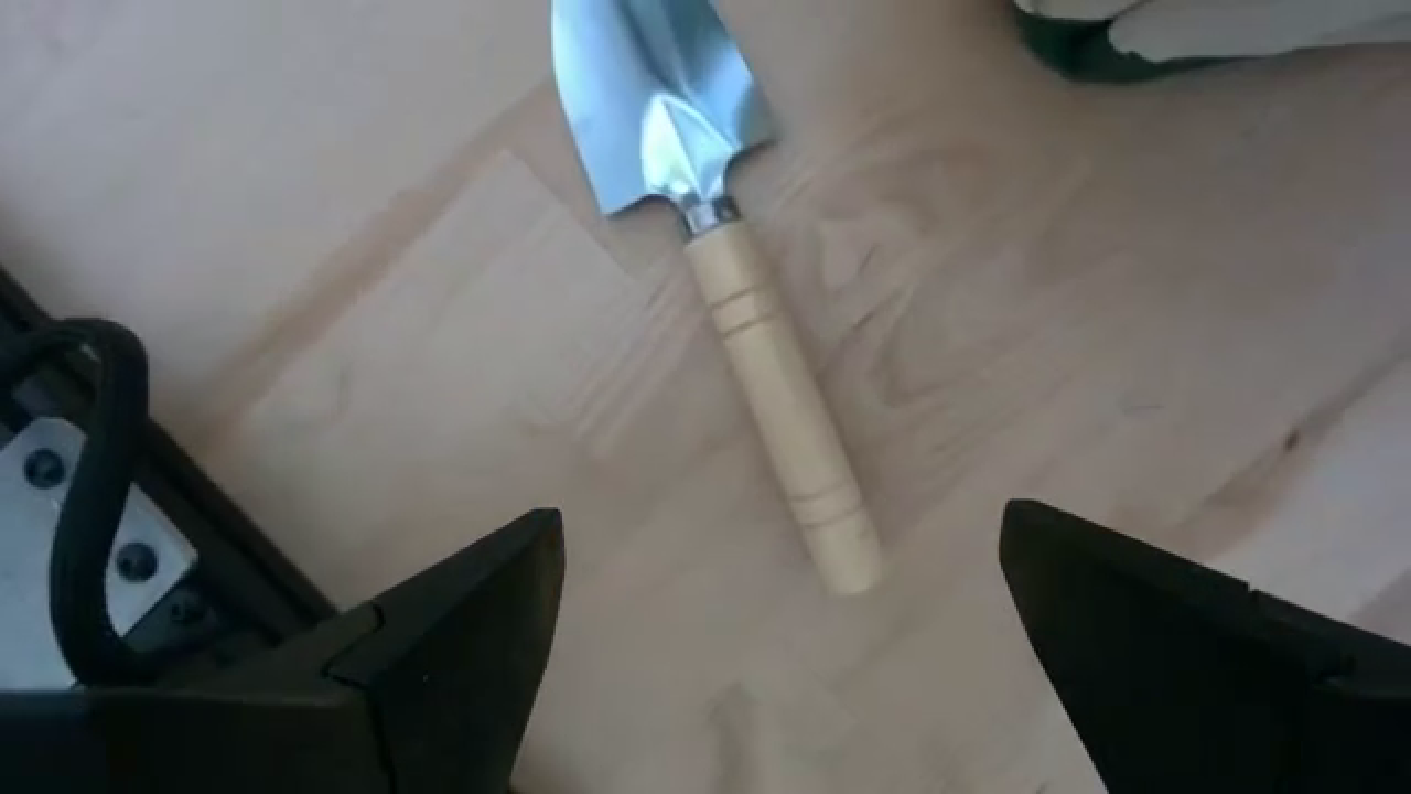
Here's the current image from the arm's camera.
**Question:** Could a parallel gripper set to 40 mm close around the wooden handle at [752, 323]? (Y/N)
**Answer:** Y

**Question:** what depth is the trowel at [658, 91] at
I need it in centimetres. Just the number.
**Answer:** 17.2

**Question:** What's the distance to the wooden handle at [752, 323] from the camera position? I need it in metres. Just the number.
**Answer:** 0.170

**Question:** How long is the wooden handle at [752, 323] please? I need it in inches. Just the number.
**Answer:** 3.7

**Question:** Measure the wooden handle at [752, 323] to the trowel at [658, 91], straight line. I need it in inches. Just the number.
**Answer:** 2.4

